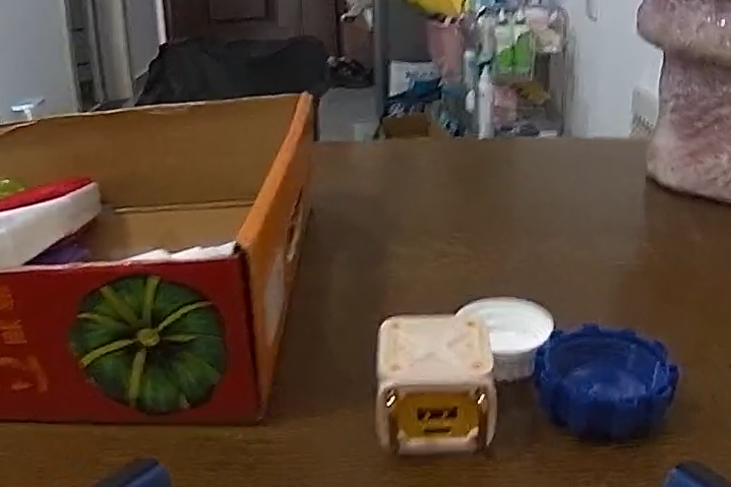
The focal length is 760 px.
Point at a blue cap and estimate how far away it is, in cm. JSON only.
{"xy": [601, 382], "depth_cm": 27.3}
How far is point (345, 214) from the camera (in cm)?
45.6
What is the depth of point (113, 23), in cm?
361.8
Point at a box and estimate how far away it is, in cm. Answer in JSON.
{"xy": [93, 342], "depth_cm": 25.1}
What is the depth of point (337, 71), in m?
3.941
